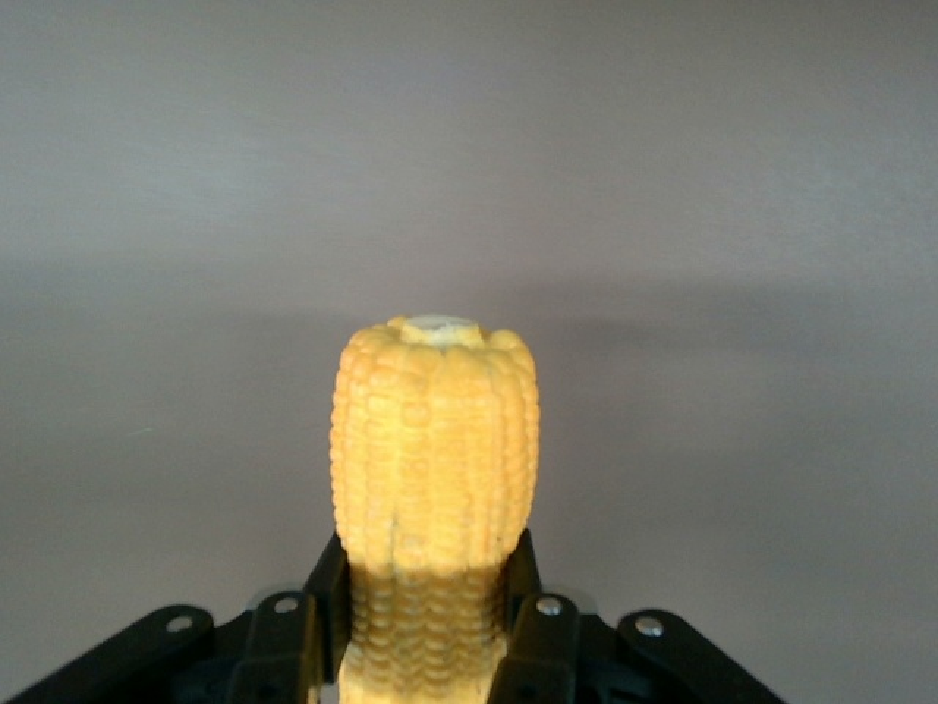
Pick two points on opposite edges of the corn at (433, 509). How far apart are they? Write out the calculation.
True size ≈ 4.3 cm
Endpoints: (334, 509), (529, 509)
Apparent size = 529 − 334 = 195 px
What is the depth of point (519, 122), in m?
0.228
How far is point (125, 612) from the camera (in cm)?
28.2
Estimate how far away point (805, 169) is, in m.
0.230
